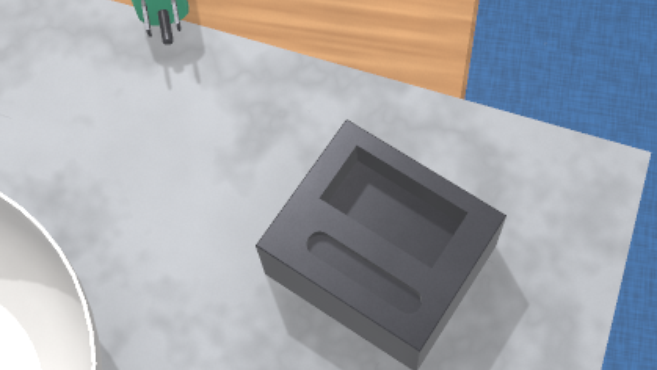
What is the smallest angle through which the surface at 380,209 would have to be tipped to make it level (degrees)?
0

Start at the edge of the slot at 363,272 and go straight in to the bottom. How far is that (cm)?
0.4

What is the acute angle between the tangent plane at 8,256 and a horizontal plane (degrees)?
46

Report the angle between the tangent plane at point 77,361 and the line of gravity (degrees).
43

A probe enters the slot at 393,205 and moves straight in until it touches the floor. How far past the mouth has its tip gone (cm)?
1.7

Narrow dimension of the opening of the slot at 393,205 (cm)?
2.6

